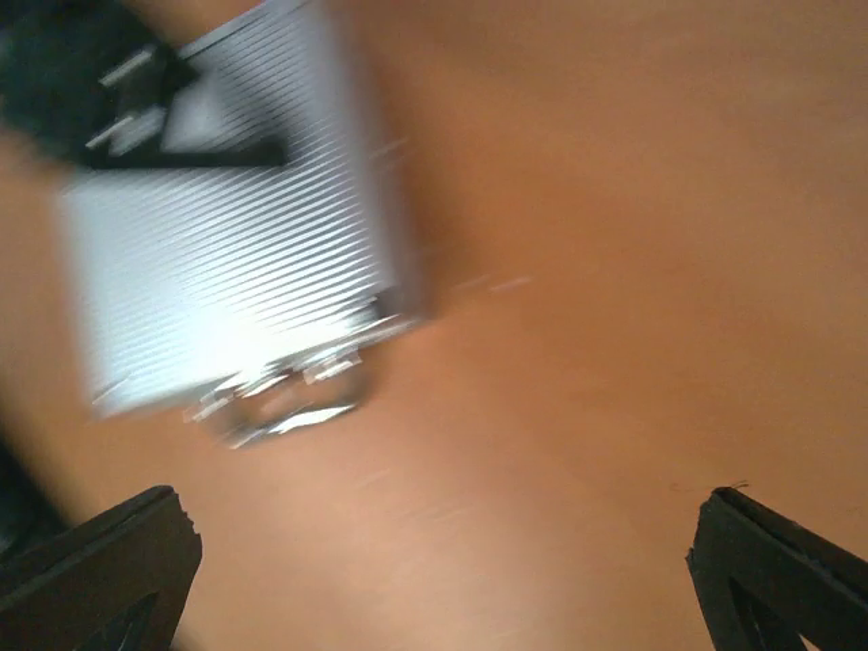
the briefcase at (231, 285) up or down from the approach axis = down
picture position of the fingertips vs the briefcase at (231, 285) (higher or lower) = lower
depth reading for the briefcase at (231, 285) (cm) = 30.6
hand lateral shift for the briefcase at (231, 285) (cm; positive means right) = -12.2
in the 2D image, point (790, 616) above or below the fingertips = below
